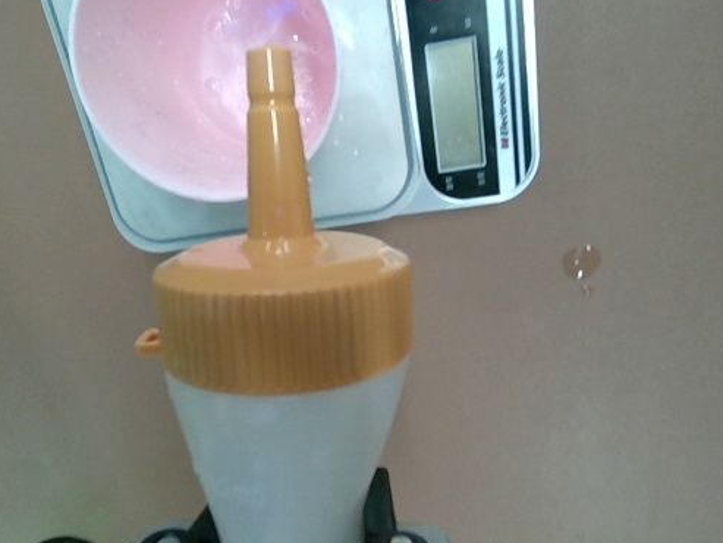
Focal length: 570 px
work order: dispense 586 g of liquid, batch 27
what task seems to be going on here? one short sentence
a squeeze bottle seems to be being used to dispense something into a bowl on a scale.

Distance to point (515, 523) exceeds distance to the spot at (285, 379) by how much? Answer in a sentence.
That's about 26.2 centimeters.

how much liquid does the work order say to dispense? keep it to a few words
586 g

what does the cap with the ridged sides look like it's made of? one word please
plastic

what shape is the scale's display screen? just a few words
a rectangle

